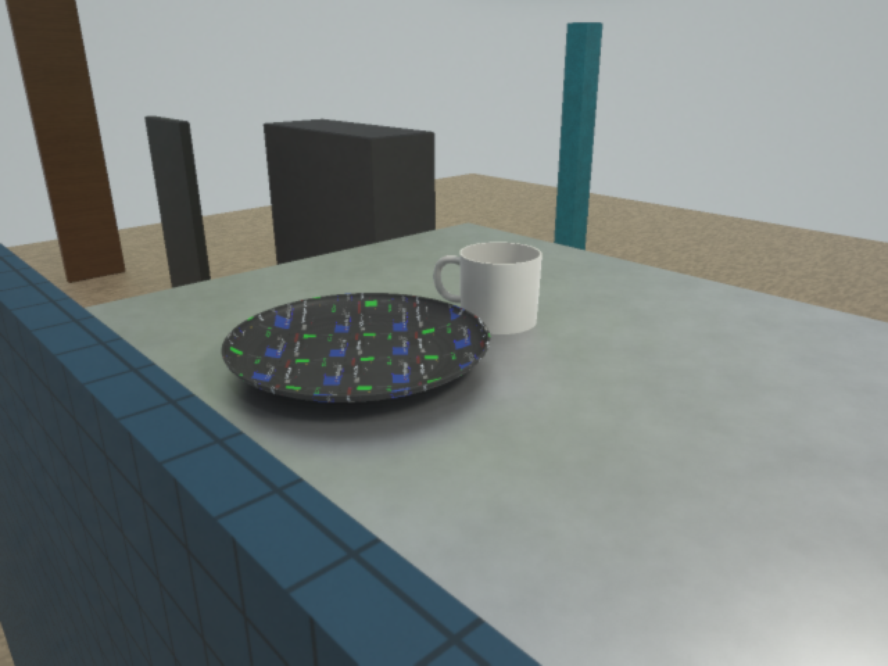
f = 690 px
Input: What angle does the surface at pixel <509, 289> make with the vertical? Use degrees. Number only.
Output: 1
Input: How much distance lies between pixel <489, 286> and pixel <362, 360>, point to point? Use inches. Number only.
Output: 6.6
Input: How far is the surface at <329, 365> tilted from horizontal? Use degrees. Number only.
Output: 0
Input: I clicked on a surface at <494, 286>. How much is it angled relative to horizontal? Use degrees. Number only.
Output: 89
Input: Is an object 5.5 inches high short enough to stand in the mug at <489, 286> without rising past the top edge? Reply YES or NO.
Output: NO.
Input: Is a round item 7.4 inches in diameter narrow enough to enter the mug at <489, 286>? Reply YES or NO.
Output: NO.
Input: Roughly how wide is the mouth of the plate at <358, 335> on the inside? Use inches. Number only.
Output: 10.7
